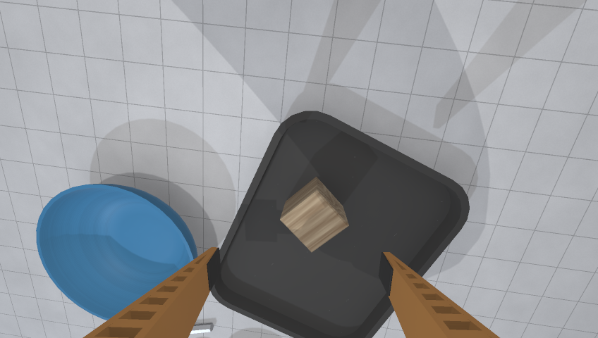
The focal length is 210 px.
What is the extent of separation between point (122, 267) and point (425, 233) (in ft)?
0.983

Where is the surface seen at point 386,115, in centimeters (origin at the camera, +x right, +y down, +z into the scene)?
(7.1, -4.3, 16.8)

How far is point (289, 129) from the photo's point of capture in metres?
0.173

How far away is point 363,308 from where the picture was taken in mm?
214

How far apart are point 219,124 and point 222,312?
20.4cm

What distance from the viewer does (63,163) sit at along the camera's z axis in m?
0.198

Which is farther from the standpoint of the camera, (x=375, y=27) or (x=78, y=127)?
(x=78, y=127)

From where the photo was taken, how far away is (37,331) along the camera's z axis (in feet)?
0.845

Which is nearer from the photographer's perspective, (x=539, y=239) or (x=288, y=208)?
(x=288, y=208)

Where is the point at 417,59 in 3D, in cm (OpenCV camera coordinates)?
(8.9, -8.2, 15.7)

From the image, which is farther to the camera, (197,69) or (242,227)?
(242,227)

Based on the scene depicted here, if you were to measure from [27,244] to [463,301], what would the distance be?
0.458m

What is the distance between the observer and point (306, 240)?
6.19 inches

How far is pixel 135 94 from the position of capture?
0.581 ft

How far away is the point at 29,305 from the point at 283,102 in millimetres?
382

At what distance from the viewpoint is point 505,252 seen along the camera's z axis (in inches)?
7.55

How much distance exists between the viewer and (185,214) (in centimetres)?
20.3
